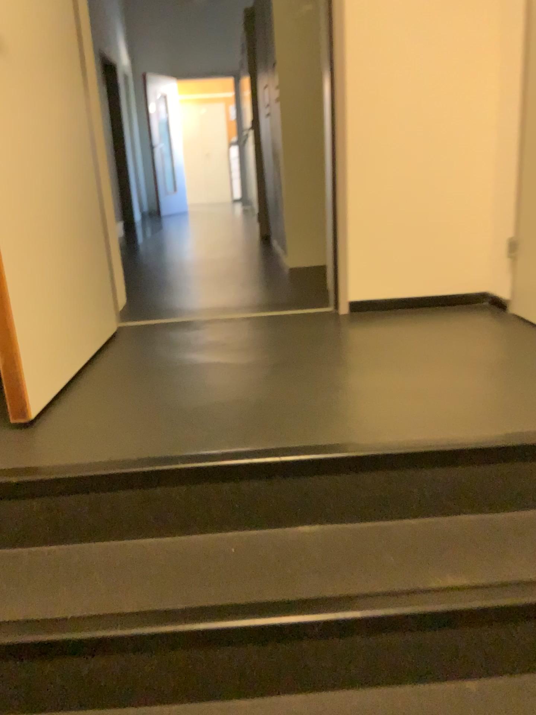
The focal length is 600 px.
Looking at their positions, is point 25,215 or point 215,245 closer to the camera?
point 25,215

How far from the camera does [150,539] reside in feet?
4.19

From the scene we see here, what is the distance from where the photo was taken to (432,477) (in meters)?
1.27

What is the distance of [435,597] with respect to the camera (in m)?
1.07

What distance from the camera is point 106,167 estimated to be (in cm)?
253

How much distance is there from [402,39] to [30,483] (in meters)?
1.92

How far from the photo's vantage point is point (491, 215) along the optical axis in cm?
233

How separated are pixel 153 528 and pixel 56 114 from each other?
47.4 inches

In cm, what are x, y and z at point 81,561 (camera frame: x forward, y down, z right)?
(122, 43, -38)

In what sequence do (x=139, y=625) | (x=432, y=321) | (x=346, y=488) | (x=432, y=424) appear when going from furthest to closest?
(x=432, y=321) → (x=432, y=424) → (x=346, y=488) → (x=139, y=625)

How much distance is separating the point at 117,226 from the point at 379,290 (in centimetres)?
126

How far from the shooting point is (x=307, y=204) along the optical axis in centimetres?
377

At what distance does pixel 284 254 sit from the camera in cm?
395

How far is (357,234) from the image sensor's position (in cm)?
235

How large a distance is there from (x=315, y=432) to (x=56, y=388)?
0.74m

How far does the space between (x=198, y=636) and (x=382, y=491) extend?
471 millimetres

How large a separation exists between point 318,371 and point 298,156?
7.69 ft

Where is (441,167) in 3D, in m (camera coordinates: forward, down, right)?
(2.29, -0.70, 0.67)

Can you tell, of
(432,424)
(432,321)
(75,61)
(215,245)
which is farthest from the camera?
(215,245)

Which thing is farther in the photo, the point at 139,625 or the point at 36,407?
the point at 36,407

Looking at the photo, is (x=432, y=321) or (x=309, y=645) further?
(x=432, y=321)

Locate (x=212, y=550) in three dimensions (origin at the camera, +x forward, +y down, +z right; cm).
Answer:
(124, 41, -11)

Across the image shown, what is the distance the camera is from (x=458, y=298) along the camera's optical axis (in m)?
2.48
